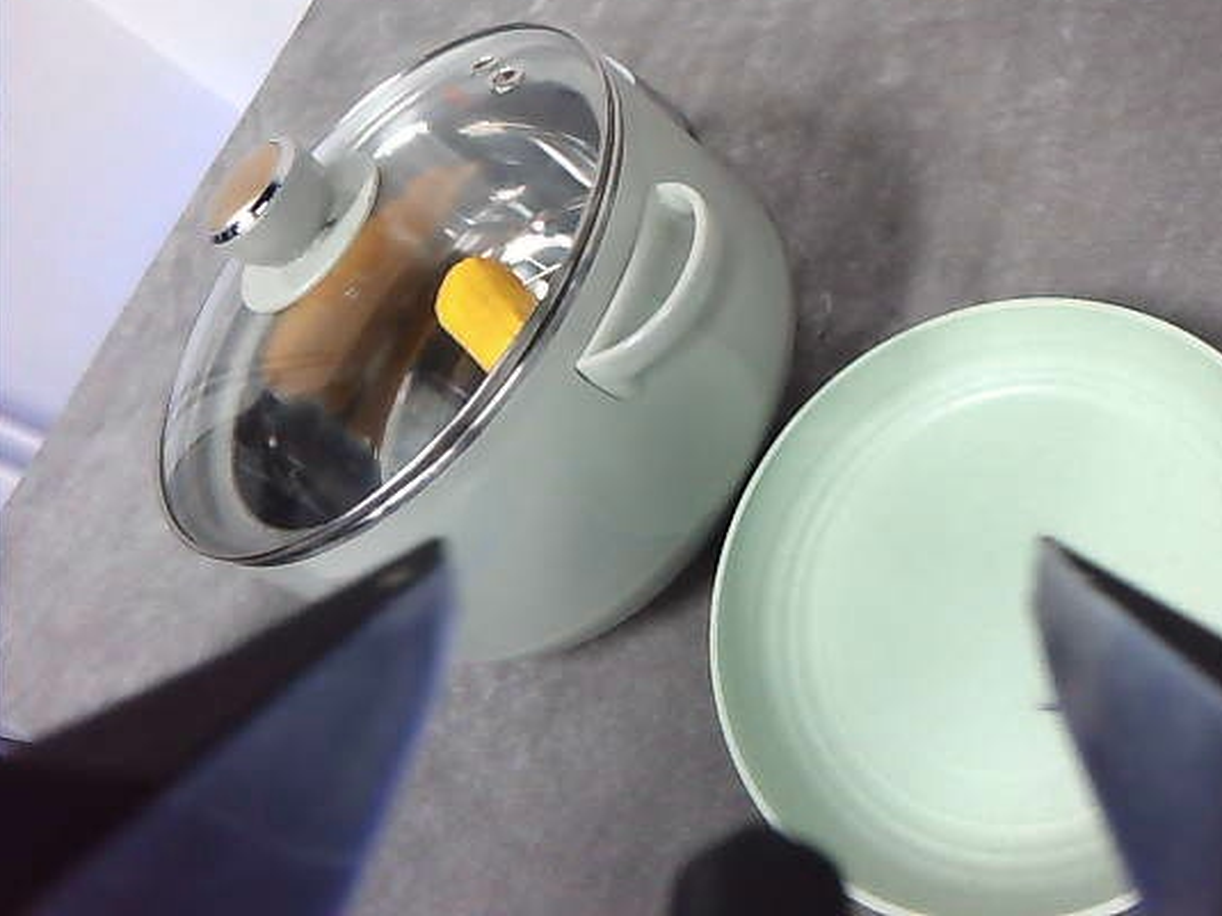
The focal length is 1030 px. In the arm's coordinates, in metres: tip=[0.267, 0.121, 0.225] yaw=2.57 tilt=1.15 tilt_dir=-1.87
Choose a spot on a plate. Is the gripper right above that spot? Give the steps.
Plate: pixel (887, 700)
Going straight down, the gripper lands at: (1146, 910)
Error right in the picture ≈ 0.027 m (as if seen from straight overhead; perspective puts the point's pixel left of the landing spot)
Error up in the picture ≈ -0.030 m (as if seen from straight overhead; perspective puts the point's pixel above the landing spot)
Picture right, in the arm's axes = (cos(yaw), sin(yaw)) = (cos(2.57), sin(2.57)) = (-0.841, 0.541)
Picture up, in the arm's axes = (-sin(yaw), cos(yaw)) = (-0.541, -0.841)
Move = error right × picture right + error up × picture up = 0.027 × (-0.841, 0.541) + (-0.030) × (-0.541, -0.841) = (-0.006, 0.040) m
Target = tip + move = (0.267, 0.121) + (-0.006, 0.040) = (0.261, 0.161) m
Distance to move = √((-0.006)² + 0.040²) = 0.040 m
Lined up (within 0.02 m)? 0.040 ≥ 0.02, so no
